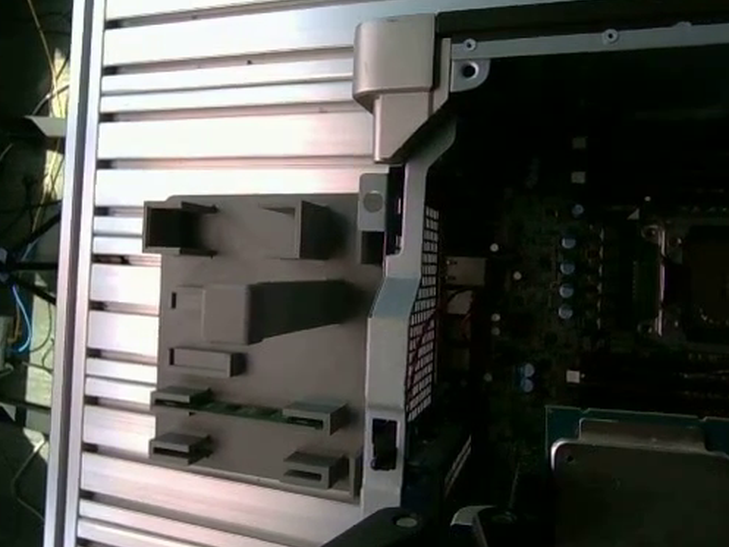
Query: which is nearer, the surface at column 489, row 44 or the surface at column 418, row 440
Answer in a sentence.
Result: Of the surface at column 489, row 44 and the surface at column 418, row 440, nearest the camera position is the surface at column 489, row 44.
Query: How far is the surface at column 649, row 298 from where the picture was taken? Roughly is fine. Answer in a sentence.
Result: In this image, the depth of the surface at column 649, row 298 is roughly 26 centimetres.
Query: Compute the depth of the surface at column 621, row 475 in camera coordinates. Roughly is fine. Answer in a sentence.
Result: As far as I can tell, the surface at column 621, row 475 is 14 centimetres from the camera.
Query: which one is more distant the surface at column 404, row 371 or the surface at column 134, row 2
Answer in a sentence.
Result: Of the surface at column 404, row 371 and the surface at column 134, row 2, the camera is farther from the surface at column 134, row 2.
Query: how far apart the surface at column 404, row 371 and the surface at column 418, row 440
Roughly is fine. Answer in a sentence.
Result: Going straight from the surface at column 404, row 371 to the surface at column 418, row 440 covers 4 centimetres.
